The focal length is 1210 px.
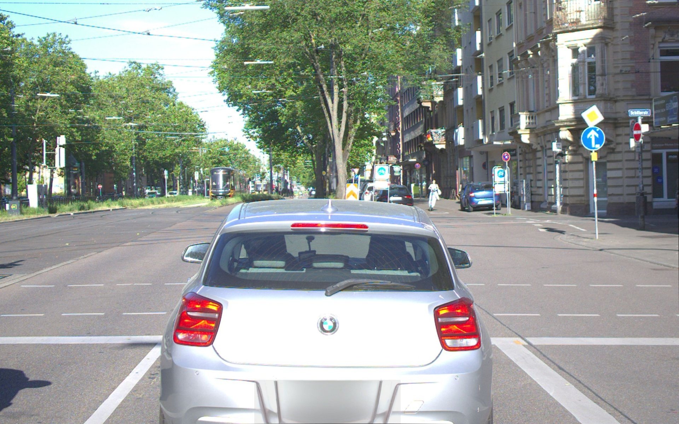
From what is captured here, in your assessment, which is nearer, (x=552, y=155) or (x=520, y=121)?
(x=552, y=155)

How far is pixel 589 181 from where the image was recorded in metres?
51.3

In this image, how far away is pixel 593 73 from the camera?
50.0 metres

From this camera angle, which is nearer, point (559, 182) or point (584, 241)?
point (584, 241)

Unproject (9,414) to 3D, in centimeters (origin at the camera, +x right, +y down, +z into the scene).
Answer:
(-216, 135, 797)

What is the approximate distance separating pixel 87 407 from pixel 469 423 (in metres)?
3.21

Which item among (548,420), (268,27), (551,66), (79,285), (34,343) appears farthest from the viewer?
(268,27)

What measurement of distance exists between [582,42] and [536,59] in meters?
10.3

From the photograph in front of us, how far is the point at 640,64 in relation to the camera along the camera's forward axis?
49640 millimetres

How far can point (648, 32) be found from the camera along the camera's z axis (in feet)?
163

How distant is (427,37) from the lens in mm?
63803

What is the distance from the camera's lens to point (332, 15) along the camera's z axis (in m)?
73.5

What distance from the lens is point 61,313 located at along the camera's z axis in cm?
1392

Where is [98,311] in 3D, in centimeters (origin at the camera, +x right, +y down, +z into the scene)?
(-278, 121, 1412)

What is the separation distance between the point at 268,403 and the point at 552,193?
5355 cm

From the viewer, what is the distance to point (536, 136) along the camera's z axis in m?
58.8

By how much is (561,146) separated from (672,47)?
6094 millimetres

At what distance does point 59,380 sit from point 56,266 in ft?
40.9

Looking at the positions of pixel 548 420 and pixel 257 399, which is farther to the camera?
pixel 548 420

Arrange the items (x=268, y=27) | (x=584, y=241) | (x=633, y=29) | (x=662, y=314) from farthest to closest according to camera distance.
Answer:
(x=268, y=27) → (x=633, y=29) → (x=584, y=241) → (x=662, y=314)

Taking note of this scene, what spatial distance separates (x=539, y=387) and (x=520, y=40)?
58985 mm

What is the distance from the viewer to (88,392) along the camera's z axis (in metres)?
8.90

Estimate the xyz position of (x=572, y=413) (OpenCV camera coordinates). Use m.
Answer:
(1.59, 1.38, 8.17)
